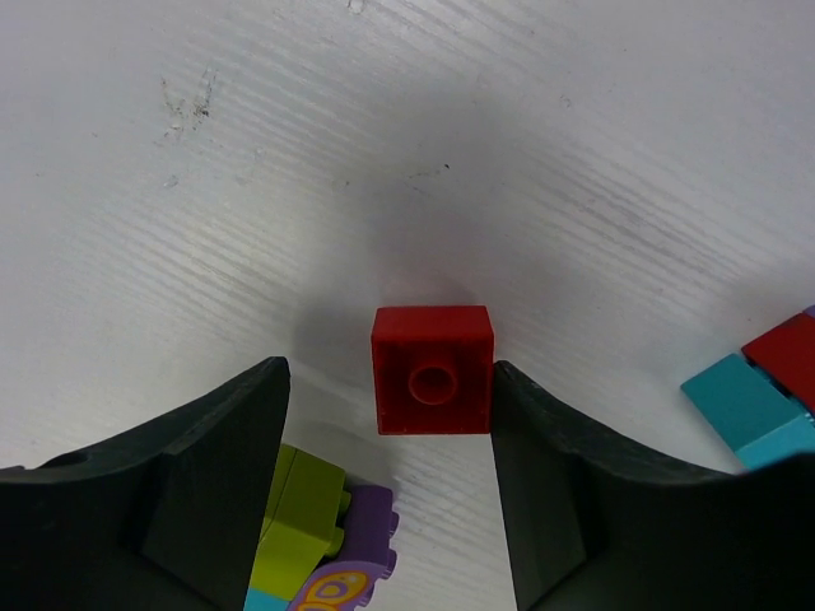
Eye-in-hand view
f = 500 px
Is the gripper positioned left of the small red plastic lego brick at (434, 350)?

Yes

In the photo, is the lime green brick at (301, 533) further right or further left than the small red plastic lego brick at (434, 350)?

Left

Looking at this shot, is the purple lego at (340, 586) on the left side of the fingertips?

Yes

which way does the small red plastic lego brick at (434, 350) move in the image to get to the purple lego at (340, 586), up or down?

Down

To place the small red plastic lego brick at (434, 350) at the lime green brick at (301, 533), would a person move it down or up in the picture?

Down

